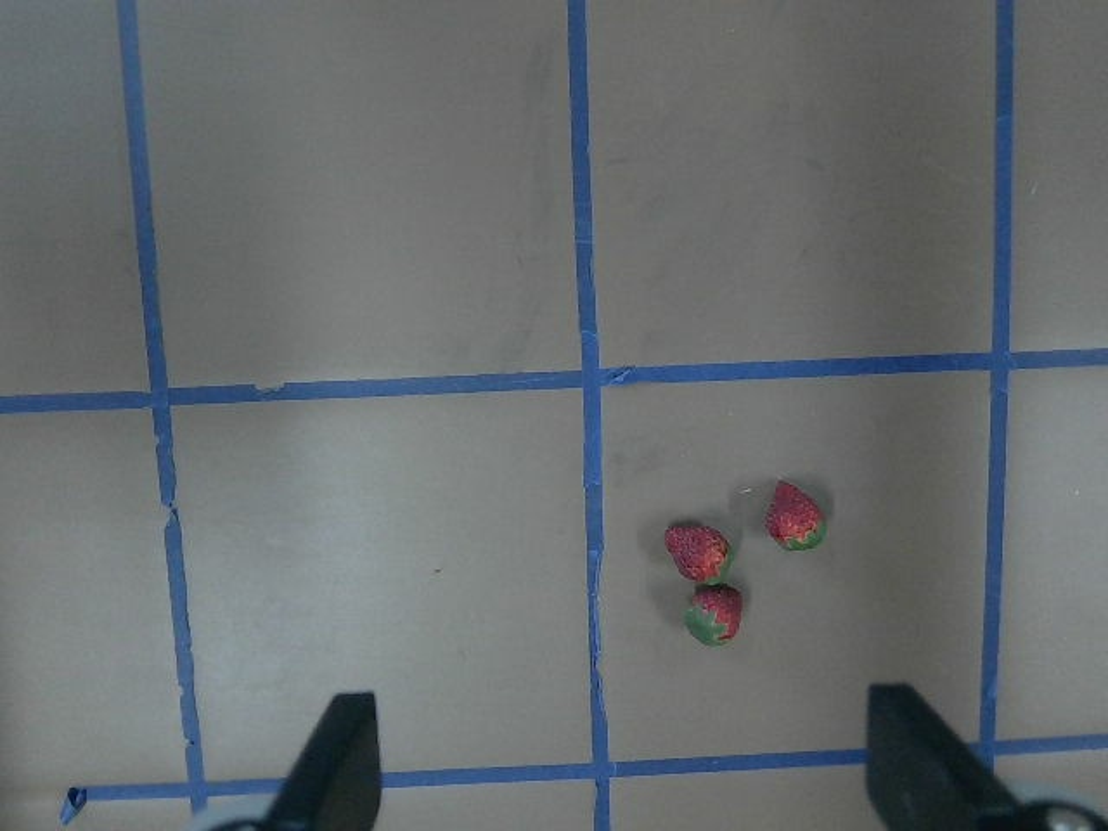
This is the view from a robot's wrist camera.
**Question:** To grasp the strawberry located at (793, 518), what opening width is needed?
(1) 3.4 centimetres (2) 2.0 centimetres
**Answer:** (1) 3.4 centimetres

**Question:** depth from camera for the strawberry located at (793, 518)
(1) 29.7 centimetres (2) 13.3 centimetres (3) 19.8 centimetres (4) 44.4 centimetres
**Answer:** (4) 44.4 centimetres

